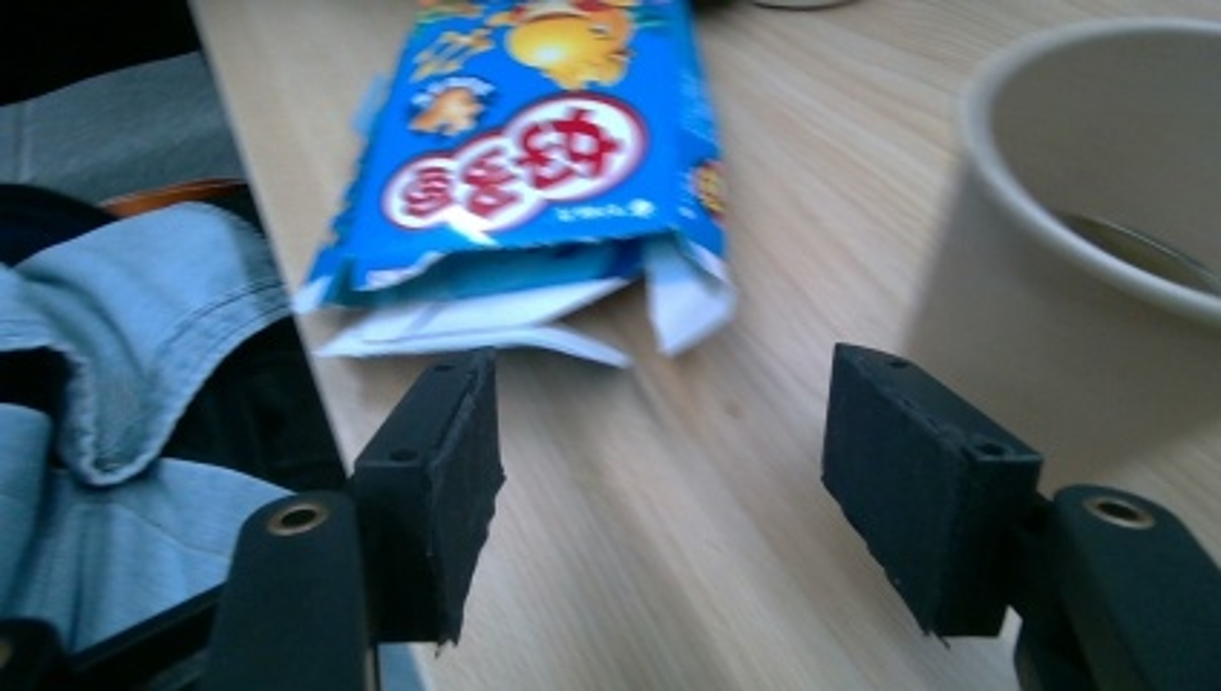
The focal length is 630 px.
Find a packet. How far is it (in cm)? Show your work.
Location: (537, 194)
Endpoints: (352, 182), (721, 182)
Span in pixels = 721 - 352 = 369 px
Real span: about 10.9 cm
Depth = focal length * real span / span in pixels = 630 * 10.9 / 369 = 18.6 cm
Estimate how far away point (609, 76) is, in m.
0.192
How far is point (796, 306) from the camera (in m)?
0.184
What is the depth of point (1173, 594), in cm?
5.5
